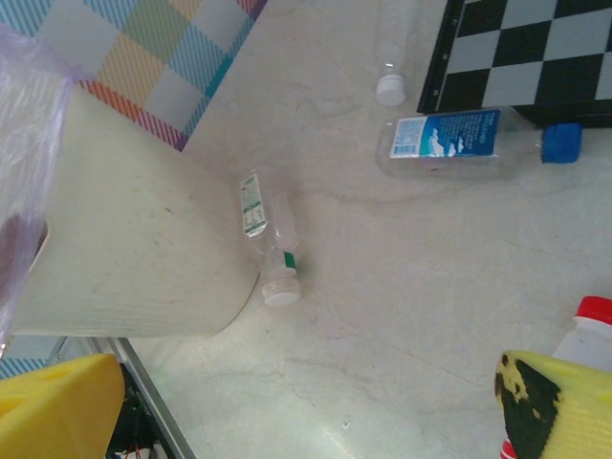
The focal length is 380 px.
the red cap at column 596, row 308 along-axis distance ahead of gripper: 131 millimetres.
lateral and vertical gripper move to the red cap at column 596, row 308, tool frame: 193 millimetres to the right; 82 millimetres down.
